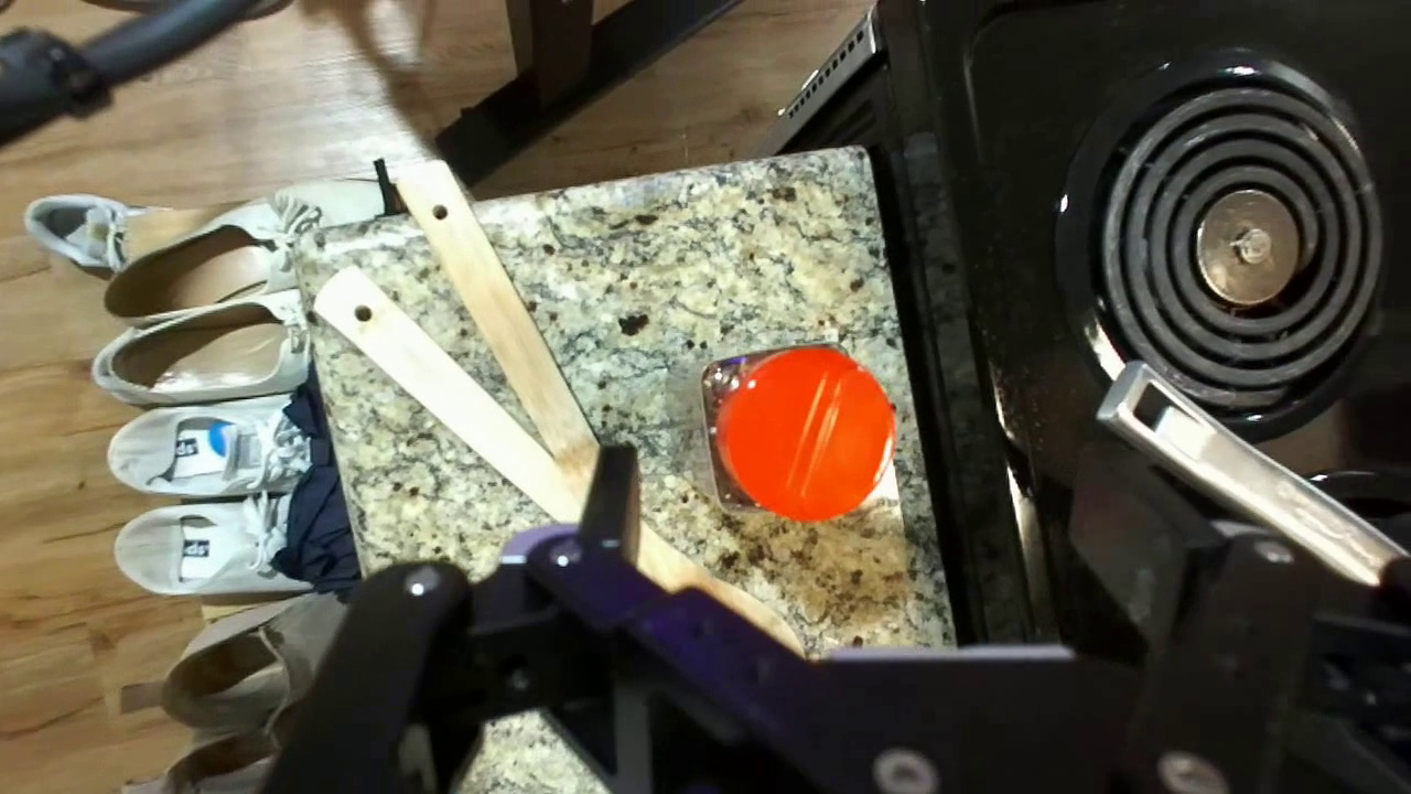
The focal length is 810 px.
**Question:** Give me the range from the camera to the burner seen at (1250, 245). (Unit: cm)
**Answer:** 37.3 cm.

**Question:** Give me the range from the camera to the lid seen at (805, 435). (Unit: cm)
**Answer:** 25.4 cm.

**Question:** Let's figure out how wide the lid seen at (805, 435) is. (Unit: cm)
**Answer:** 5.4 cm.

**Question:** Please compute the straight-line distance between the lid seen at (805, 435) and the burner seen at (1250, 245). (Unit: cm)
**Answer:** 26.3 cm.

